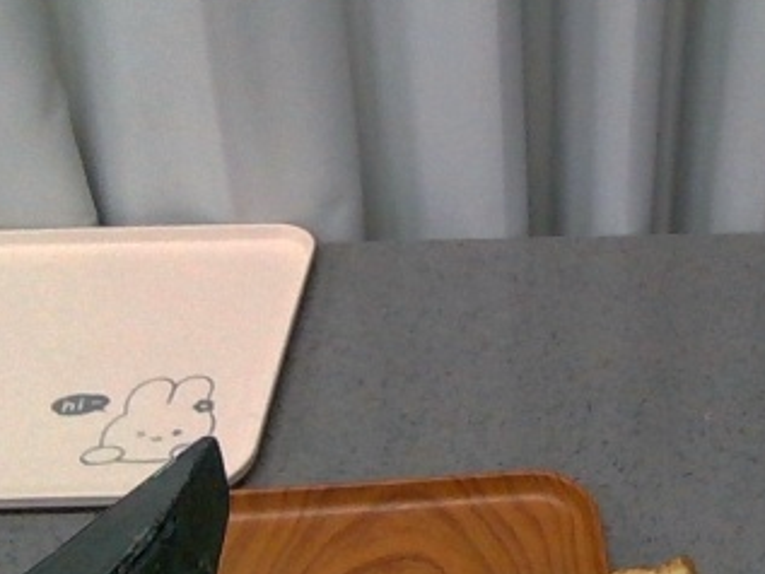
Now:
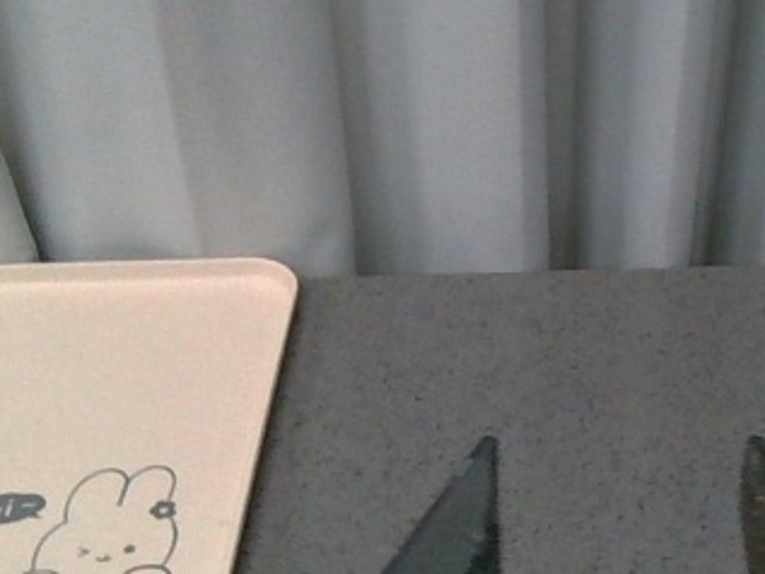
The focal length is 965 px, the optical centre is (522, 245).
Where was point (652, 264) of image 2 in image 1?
[615, 230]
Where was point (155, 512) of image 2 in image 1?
[197, 407]
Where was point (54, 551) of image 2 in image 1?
[117, 433]
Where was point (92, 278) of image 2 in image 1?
[143, 239]
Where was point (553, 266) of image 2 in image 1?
[531, 231]
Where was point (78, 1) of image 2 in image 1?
[140, 4]
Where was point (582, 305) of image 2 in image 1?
[554, 262]
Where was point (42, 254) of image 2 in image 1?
[102, 218]
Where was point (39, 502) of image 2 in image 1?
[104, 400]
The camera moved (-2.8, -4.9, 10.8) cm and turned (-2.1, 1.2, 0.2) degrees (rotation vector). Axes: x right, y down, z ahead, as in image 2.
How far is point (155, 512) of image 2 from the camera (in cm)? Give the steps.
In image 1: (197, 407)
Lens distortion: small
With the camera's turn undone = (197, 407) rotated by (2.1, -1.2, -0.2) degrees = (177, 373)
Parallax in y = 373 − 512 = -139 px
Pixels from centre = 373 − 245 = 128 px
Depth = (focal length × move down − pixels from centre × move ahead) ÷ parallax = (965 × (-4.9) − 128 × 10.8) ÷ (-139) = (-4728.5 − 1382.4) ÷ (-139) = -6110.9 ÷ (-139) = 44.0 cm
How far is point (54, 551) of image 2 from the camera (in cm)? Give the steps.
In image 1: (117, 433)
Lens distortion: small
With the camera's turn undone = (117, 433) rotated by (2.1, -1.2, -0.2) degrees = (96, 400)
Parallax in y = 400 − 551 = -151 px
Pixels from centre = 400 − 245 = 155 px
Depth = (focal length × move down − pixels from centre × move ahead) ÷ parallax = (965 × (-4.9) − 155 × 10.8) ÷ (-151) = (-4728.5 − 1674) ÷ (-151) = -6402.5 ÷ (-151) = 42.4 cm
